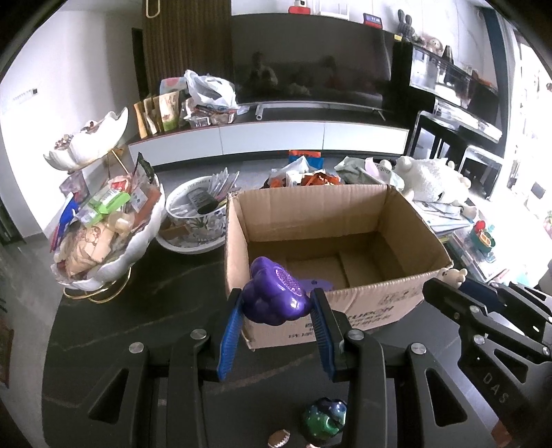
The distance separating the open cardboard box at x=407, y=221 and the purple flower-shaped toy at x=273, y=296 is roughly 9 inches.
